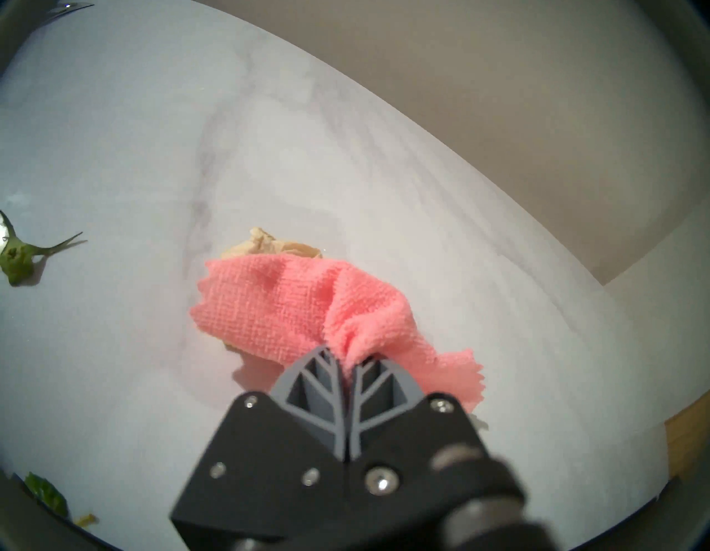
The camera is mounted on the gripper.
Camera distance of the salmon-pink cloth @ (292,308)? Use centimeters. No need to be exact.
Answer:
12 centimeters
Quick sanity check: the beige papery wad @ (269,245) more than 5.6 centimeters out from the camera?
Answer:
yes
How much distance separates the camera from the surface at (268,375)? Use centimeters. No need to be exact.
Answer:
12 centimeters
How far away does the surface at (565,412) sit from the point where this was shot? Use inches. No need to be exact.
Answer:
9 inches
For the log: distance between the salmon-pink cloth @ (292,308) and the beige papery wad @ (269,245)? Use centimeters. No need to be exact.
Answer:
4 centimeters
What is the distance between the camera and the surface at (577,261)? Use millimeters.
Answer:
620 millimeters
